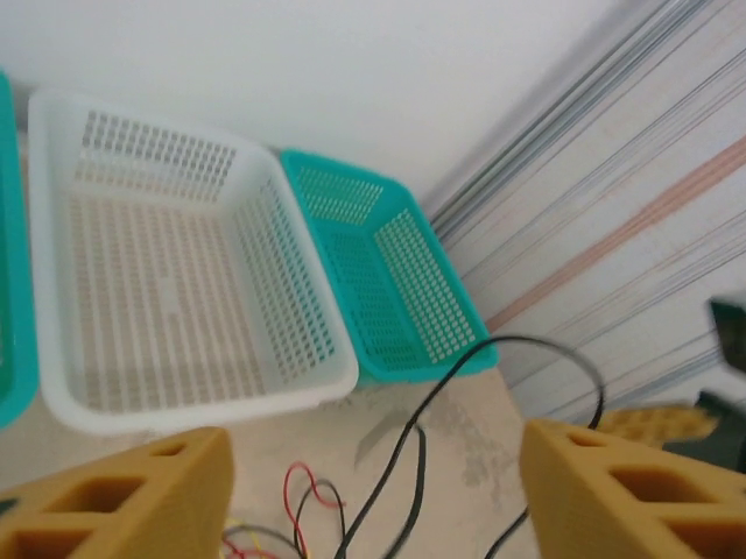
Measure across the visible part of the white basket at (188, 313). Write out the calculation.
Physical span ≈ 26.8 cm
Opposite edges: (32, 265), (315, 249)
Span in pixels = √((315 - 32)² + (265 - 249)²) = 283 px
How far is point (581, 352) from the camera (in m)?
0.786
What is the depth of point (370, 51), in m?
0.650
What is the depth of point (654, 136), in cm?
72.2
